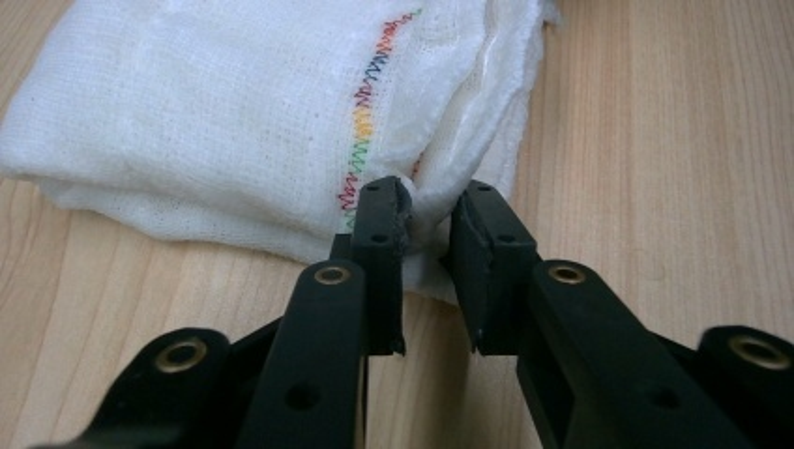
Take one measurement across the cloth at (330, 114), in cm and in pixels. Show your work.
Real size ≈ 13.3 cm
Edges: (40, 55), (515, 152)
Apparent size = √((515 - 40)² + (152 - 55)²) = 485 px
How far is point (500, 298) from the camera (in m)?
0.077
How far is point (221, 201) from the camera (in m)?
0.108
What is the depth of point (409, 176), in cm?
9.8
